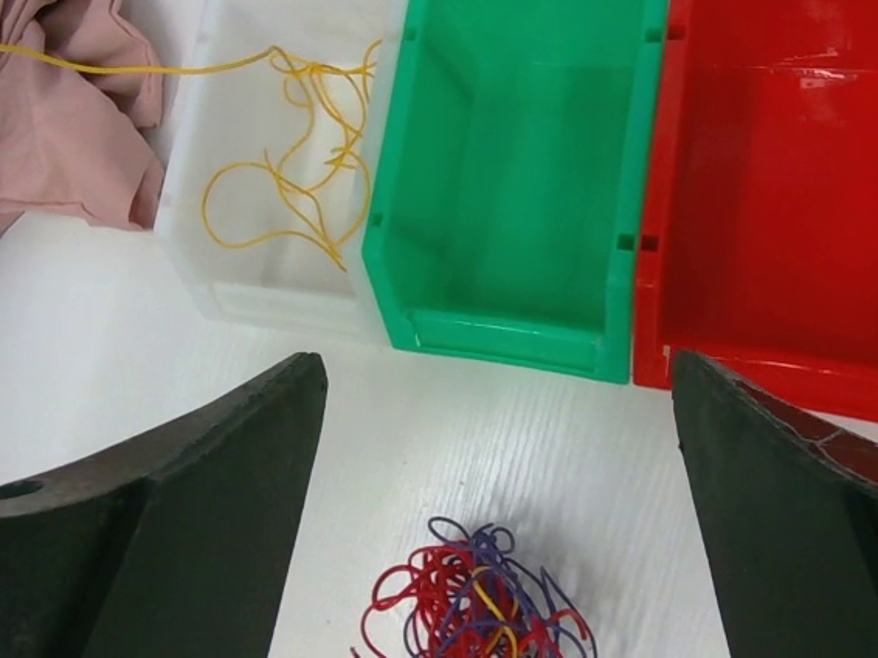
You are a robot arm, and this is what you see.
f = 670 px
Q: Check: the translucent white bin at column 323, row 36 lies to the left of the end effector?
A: Yes
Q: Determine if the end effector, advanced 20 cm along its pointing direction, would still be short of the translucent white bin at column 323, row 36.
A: Yes
